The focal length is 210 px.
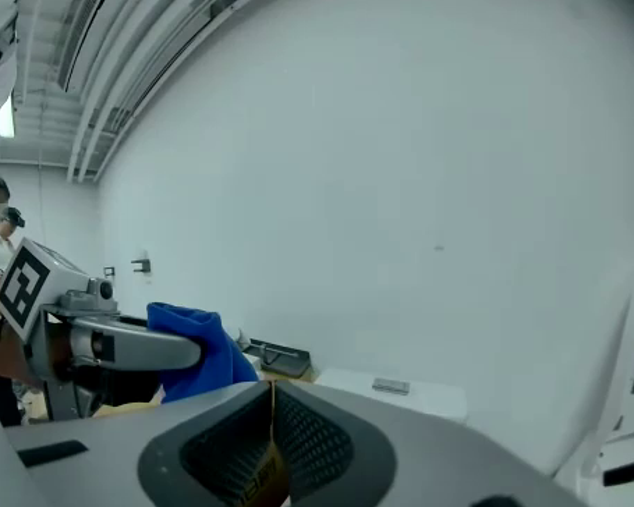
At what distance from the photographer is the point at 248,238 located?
0.84 m

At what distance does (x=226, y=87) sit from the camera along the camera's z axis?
0.91m

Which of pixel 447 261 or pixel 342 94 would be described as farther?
pixel 342 94

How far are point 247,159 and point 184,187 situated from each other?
0.51 metres

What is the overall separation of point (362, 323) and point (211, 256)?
757 millimetres

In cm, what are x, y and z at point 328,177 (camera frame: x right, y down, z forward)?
(4.2, -25.2, 69.9)

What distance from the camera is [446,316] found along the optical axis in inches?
21.42

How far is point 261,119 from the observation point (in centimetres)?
81.3

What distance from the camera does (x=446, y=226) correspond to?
1.823 feet

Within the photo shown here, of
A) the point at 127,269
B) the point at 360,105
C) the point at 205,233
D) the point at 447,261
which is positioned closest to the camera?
the point at 447,261

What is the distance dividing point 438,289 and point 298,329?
47.1 cm

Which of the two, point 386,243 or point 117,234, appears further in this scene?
point 117,234

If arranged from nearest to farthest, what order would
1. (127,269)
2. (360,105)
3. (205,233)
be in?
(360,105), (205,233), (127,269)

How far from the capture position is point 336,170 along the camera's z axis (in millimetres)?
686

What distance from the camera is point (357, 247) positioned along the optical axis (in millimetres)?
658

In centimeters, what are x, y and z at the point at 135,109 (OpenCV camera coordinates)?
(-155.5, -141.5, 130.0)

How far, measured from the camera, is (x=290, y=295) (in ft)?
2.47

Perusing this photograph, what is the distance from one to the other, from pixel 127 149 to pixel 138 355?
8.527ft

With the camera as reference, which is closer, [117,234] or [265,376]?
[265,376]

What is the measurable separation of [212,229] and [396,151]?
83.2cm

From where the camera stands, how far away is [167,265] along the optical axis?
113.3 cm

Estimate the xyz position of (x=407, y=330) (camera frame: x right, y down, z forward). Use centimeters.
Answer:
(27.0, 21.7, 58.5)

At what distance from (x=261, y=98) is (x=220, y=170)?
38.2 cm
